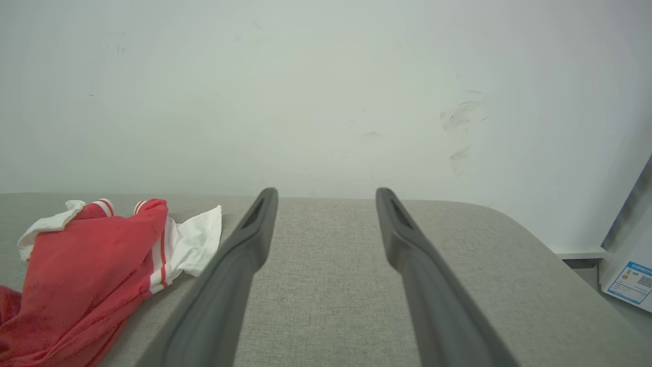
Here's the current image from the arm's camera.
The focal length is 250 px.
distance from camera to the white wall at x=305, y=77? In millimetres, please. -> Estimated at 526mm.
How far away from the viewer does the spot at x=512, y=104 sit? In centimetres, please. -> Approximately 54.4cm.
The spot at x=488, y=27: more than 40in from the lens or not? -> no
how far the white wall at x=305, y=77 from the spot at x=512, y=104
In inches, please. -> About 18.4in.
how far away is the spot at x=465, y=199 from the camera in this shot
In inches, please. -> Around 25.2in.
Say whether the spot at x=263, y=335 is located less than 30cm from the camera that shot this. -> yes
